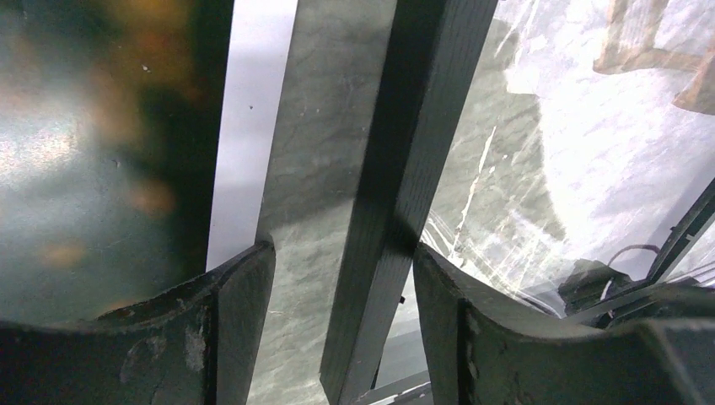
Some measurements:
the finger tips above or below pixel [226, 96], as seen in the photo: below
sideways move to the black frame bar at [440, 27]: 3 cm to the right
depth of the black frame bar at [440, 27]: 11 cm
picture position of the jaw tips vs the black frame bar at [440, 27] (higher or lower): lower
